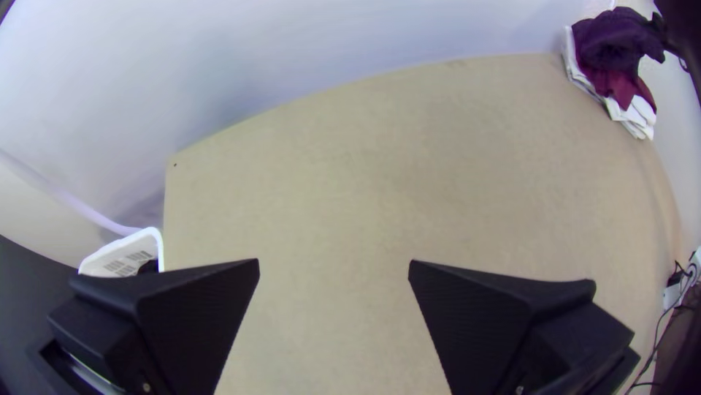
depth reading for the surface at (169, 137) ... 0.453 meters
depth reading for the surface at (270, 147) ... 0.381 meters
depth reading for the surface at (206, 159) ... 0.400 meters
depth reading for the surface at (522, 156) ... 0.297 meters
